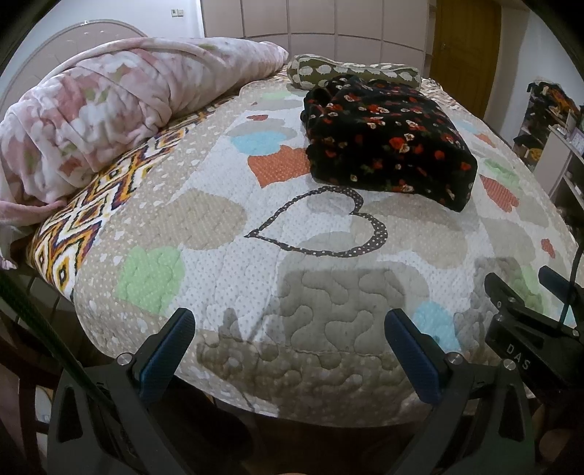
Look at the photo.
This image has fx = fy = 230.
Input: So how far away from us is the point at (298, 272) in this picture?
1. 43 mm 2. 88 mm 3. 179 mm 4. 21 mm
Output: 3. 179 mm
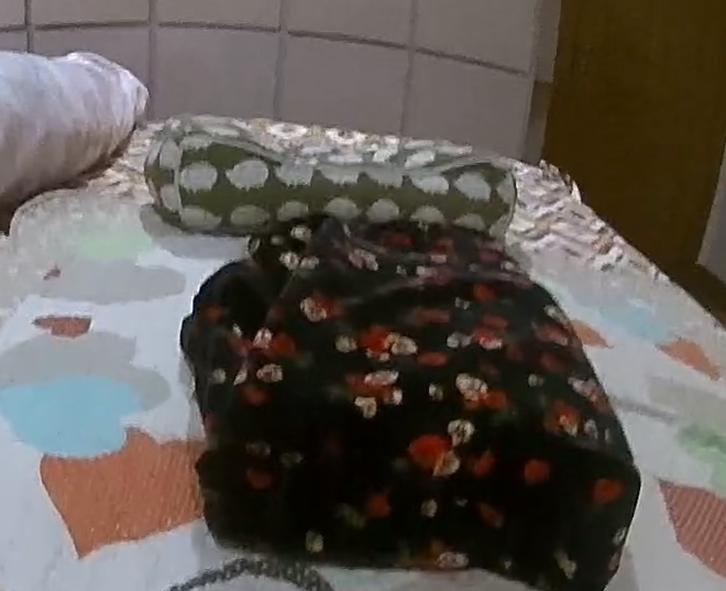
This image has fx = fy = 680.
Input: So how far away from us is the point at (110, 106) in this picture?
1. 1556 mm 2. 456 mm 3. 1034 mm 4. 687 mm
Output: 3. 1034 mm
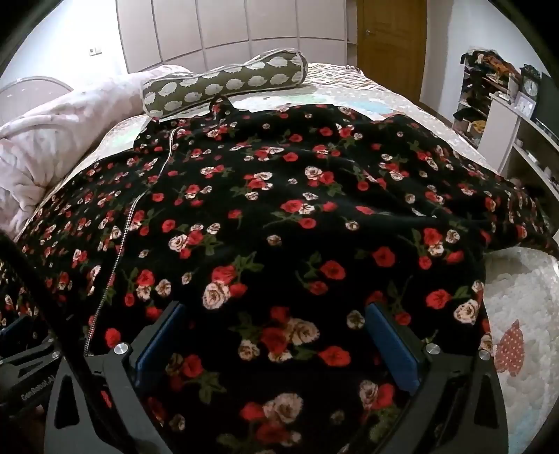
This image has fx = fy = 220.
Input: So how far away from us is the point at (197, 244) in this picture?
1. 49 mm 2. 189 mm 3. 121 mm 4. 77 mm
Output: 3. 121 mm
